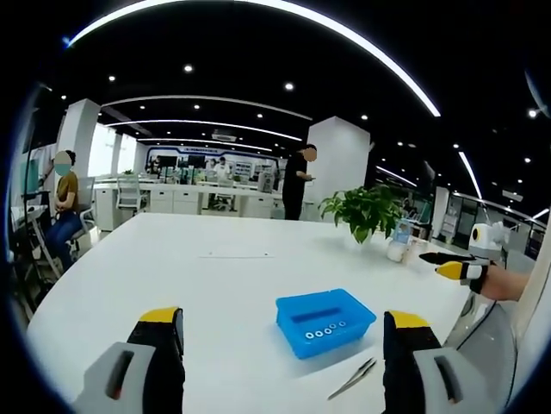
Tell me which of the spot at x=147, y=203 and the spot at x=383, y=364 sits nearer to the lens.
I'd say the spot at x=383, y=364.
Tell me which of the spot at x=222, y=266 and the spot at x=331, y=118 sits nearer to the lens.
I'd say the spot at x=222, y=266.
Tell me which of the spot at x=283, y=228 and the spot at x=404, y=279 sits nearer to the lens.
I'd say the spot at x=404, y=279.
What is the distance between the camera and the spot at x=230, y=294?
Looks like 0.382 m.
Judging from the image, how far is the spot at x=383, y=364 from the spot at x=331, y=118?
Looks like 3.383 m.
